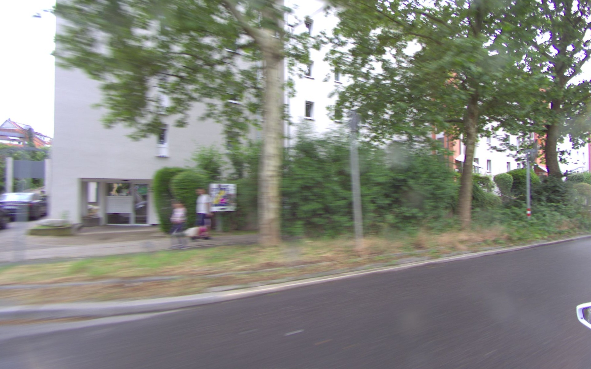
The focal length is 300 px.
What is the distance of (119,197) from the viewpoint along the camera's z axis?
16.6 meters

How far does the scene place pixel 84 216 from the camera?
52.3 feet

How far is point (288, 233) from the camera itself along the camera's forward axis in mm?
7134

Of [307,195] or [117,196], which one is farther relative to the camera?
[117,196]

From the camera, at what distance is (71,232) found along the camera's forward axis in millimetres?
12467

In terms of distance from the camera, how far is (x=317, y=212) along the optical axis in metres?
7.56

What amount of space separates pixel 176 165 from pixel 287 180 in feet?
25.1

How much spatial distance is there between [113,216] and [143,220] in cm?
256

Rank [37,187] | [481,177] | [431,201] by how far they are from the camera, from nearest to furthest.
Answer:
[431,201], [481,177], [37,187]

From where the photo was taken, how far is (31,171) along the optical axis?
101 feet

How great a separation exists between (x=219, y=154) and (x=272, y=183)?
7754mm

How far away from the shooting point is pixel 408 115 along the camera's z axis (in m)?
8.97

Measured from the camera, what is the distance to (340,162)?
7.29m

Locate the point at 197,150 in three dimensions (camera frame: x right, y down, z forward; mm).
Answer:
(-5075, -1755, 15402)

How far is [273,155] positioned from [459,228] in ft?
22.5

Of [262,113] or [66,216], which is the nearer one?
[262,113]

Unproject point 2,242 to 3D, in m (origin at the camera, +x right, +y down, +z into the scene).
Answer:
(-8.91, 1.62, 9.15)

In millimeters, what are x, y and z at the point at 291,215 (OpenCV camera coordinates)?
(-151, 698, 7752)

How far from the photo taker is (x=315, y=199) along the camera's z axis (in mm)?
7166

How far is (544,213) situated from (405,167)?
6948 millimetres

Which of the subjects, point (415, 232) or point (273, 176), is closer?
point (273, 176)

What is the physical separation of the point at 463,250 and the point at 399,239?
1.54m

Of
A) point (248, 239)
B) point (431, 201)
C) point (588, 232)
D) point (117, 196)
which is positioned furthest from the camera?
point (117, 196)
